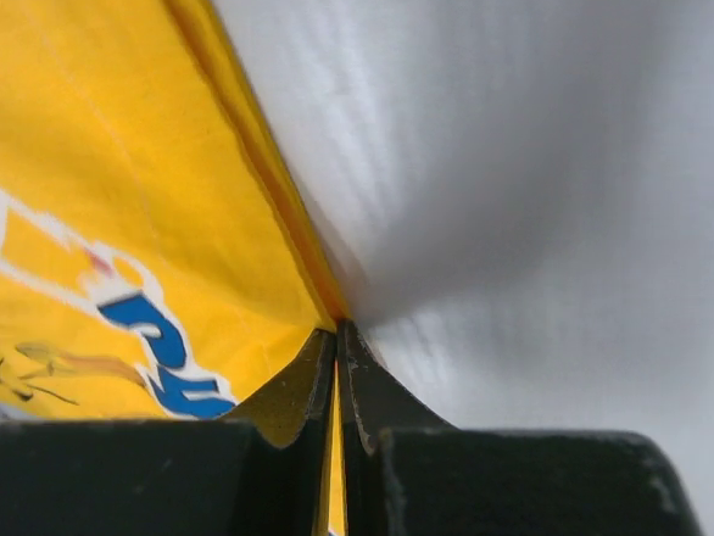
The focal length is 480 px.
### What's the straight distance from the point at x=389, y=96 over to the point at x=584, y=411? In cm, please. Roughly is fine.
Approx. 9cm

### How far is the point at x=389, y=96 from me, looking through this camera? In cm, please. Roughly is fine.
Approx. 9cm

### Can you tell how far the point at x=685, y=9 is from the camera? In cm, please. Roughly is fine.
Approx. 6cm

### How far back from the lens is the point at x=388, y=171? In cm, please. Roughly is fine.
Approx. 10cm

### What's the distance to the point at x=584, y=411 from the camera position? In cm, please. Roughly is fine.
Approx. 12cm

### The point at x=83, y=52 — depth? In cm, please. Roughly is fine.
Approx. 11cm

